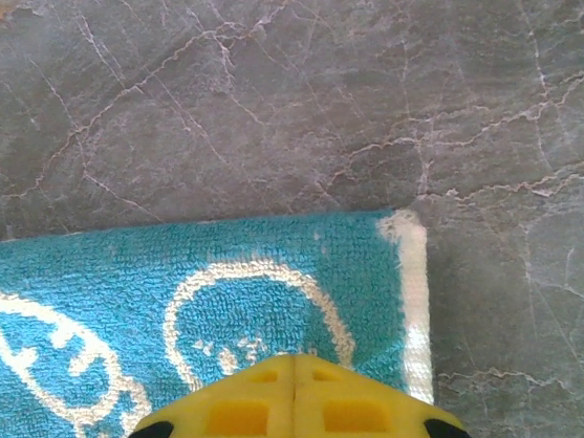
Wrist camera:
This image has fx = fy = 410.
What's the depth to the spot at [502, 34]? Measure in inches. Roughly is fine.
approx. 4 inches
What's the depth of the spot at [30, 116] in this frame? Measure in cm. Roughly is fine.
approx. 12 centimetres
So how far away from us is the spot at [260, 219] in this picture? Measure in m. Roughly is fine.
approx. 0.11 metres
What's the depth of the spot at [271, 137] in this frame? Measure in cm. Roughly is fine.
approx. 11 centimetres
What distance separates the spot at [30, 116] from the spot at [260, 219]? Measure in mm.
approx. 79 millimetres
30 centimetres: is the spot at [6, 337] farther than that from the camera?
no
